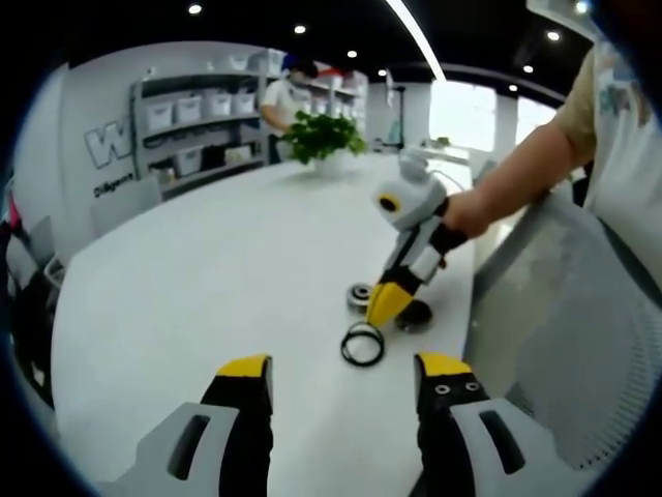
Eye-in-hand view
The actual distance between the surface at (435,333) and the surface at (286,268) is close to twenty-four centimetres.
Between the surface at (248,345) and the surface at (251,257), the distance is nineteen centimetres.
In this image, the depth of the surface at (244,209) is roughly sixty centimetres.
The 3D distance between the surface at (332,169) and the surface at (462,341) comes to eighty-three centimetres.
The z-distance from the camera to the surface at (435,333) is twenty-three centimetres.
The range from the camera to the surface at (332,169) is eighty-nine centimetres.
